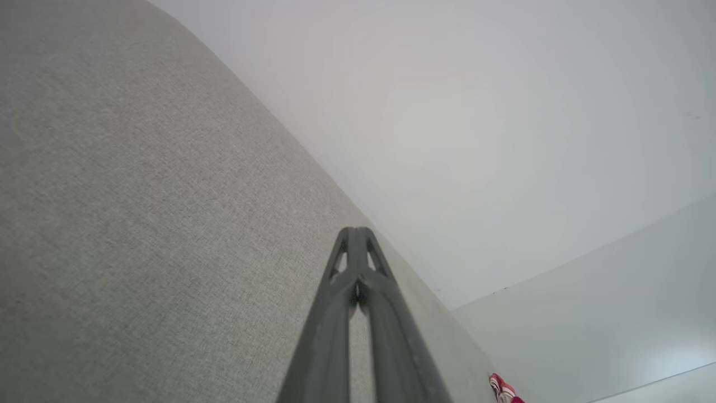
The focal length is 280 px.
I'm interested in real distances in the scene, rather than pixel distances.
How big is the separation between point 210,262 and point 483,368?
0.54 m

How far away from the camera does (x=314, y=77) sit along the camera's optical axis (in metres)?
0.53

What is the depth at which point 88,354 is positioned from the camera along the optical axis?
12.6 cm

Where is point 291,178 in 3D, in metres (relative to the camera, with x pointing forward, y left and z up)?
(0.330, 0.076, 0.017)

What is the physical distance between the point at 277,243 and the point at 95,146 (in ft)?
0.48

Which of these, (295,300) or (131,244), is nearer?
(131,244)

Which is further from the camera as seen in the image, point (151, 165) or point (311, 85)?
point (311, 85)

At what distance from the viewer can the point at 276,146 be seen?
0.34 meters

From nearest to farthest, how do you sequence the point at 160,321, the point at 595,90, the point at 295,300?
the point at 160,321 → the point at 295,300 → the point at 595,90

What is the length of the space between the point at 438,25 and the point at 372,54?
119 mm

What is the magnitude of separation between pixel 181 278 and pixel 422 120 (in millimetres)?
493

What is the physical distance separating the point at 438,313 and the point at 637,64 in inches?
21.95

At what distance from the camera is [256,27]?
0.49m

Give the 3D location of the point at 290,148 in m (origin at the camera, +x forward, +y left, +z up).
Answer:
(0.372, 0.088, 0.060)

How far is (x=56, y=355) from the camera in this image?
0.12m

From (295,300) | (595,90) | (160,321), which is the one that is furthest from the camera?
(595,90)

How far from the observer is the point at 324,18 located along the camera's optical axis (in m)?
0.48

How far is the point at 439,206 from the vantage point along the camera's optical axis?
660 millimetres

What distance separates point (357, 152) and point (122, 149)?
0.46 meters

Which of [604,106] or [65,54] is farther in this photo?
[604,106]

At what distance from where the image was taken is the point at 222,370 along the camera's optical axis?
16.7 cm

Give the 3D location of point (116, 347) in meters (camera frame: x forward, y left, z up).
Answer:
(0.135, 0.123, -0.081)

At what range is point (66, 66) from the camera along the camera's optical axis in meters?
0.19
